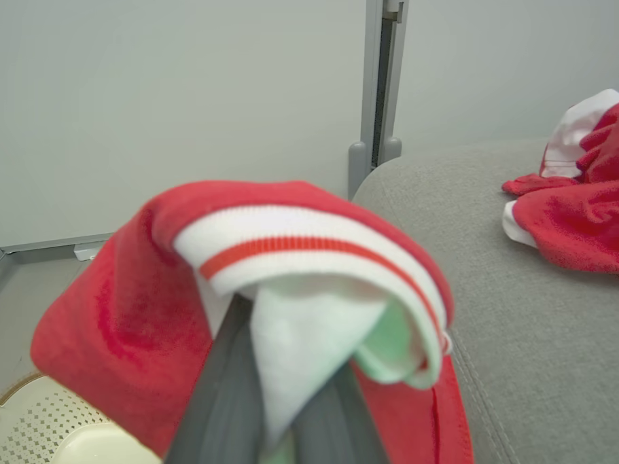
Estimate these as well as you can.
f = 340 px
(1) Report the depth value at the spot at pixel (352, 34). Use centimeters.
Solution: ~62.0 cm
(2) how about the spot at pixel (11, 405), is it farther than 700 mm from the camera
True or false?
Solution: False
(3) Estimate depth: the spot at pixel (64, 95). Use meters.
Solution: ~0.595 m
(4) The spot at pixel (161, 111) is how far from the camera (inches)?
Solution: ~25.4 in
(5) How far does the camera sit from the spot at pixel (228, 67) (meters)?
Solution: ~0.619 m
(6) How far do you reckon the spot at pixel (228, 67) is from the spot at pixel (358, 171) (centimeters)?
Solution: ~36.5 cm
